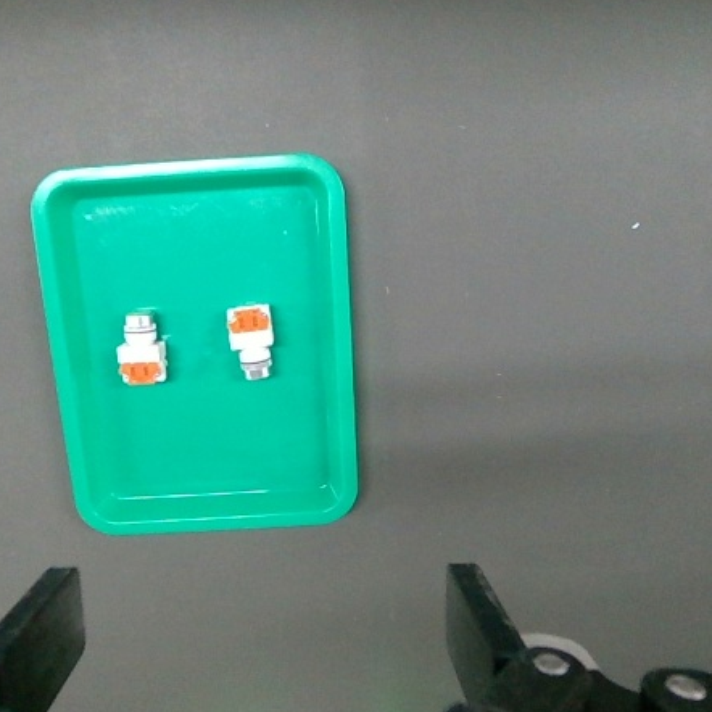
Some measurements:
What's the range from the camera to the green tray (centimetres)? Roughly is fine. Return JSON.
Answer:
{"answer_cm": 60}
The green tray width (centimetres)? Roughly is fine. Return JSON.
Answer:
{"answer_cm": 26}
